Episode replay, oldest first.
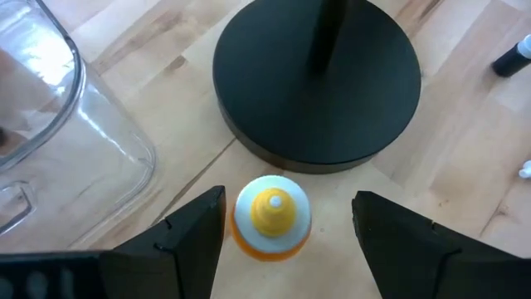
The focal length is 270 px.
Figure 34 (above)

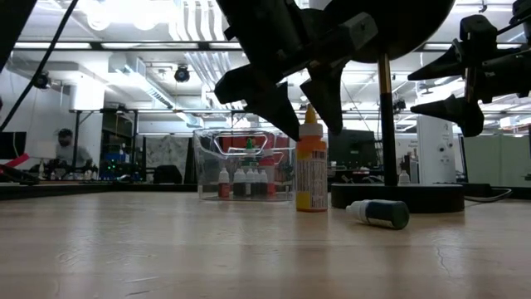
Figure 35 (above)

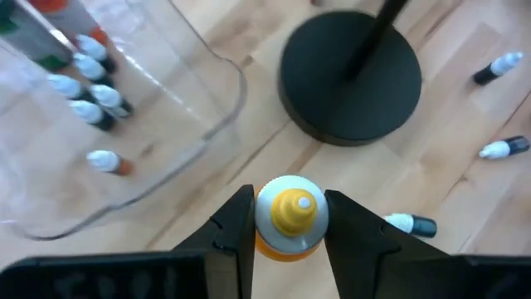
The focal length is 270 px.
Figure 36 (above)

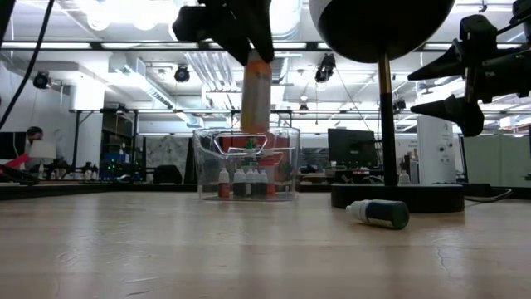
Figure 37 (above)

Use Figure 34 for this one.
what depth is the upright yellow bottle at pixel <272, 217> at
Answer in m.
0.084 meters

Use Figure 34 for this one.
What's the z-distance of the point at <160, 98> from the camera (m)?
0.212 meters

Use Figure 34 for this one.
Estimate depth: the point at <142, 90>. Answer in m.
0.214 meters

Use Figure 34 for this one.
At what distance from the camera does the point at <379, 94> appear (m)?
0.187 meters

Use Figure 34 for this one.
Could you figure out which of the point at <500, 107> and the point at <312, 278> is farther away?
the point at <500, 107>

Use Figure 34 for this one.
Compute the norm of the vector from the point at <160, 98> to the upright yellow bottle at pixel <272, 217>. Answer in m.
0.166 meters

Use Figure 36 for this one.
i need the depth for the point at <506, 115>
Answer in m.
0.307 meters

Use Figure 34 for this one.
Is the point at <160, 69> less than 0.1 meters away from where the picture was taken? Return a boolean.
false

